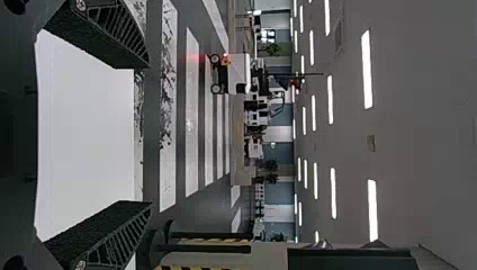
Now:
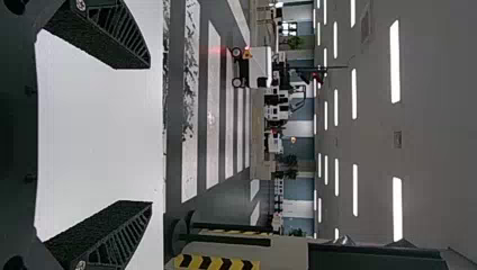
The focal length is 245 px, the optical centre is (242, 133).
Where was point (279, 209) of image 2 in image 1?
[260, 215]
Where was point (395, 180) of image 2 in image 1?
[370, 182]
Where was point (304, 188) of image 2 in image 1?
[284, 192]
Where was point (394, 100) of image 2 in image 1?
[367, 106]
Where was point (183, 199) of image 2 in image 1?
[162, 208]
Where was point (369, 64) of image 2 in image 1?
[343, 71]
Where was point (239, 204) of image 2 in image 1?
[219, 211]
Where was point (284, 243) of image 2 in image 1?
[263, 249]
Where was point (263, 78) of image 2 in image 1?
[242, 84]
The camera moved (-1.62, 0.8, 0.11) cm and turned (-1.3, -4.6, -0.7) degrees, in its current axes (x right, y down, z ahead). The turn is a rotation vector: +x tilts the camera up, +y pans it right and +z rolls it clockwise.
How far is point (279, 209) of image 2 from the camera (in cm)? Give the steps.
Match in image 1: (260, 215)
Lens distortion: small
With the camera's turn undone = (260, 215) rotated by (1.3, 4.6, 0.7) degrees = (279, 210)
Disparity in y = 210 - 209 = 1 px, too small to triangulate
Depth ≈ 1280.2 cm
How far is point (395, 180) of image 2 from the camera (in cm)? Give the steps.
Match in image 1: (370, 182)
Lens distortion: small
With the camera's turn undone = (370, 182) rotated by (1.3, 4.6, 0.7) degrees = (395, 180)
Disparity in x = 395 - 395 = 0 px, too small to triangulate
Depth ≈ 370.5 cm
